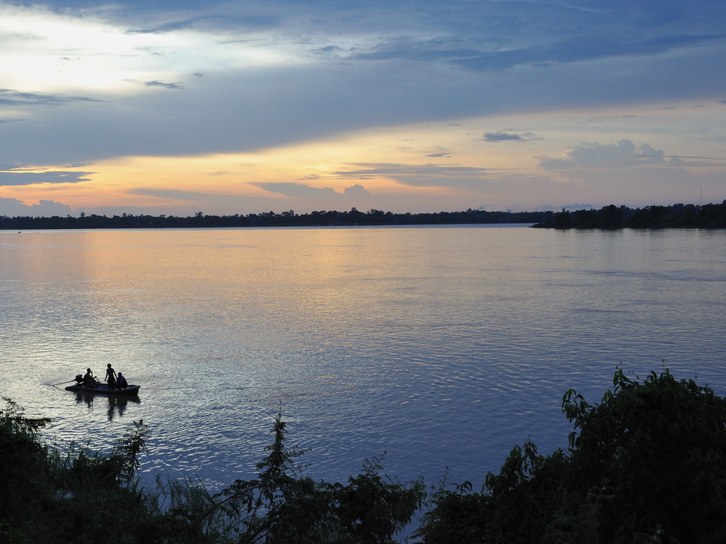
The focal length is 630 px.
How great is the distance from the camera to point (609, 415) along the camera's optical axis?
1054 centimetres

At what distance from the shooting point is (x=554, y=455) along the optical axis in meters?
11.9

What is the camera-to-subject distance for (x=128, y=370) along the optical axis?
127ft

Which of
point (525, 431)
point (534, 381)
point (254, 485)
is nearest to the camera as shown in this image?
point (254, 485)

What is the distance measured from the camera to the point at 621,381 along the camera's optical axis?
1073 centimetres

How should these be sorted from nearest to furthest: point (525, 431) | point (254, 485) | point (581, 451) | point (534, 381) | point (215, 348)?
1. point (581, 451)
2. point (254, 485)
3. point (525, 431)
4. point (534, 381)
5. point (215, 348)

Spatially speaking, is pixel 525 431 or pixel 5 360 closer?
pixel 525 431

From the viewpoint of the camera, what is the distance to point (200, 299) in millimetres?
69259

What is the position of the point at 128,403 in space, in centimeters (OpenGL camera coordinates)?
(-1204, -676, -3223)

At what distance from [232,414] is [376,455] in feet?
27.8

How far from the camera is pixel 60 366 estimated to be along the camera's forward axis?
39268 millimetres

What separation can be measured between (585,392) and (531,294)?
36.6 m

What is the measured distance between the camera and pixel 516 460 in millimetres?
11699

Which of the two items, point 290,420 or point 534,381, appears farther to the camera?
point 534,381

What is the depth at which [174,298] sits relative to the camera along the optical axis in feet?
230

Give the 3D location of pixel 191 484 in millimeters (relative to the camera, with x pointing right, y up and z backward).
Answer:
(-5767, -7175, -21230)

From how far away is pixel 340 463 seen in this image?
24.2m

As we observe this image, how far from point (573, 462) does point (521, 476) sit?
3.68 ft

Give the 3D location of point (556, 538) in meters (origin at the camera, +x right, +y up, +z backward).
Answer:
(2.85, -3.94, -9.39)

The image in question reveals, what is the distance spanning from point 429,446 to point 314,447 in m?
4.69

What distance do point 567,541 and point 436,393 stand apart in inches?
960

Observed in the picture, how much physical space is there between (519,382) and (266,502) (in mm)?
18415
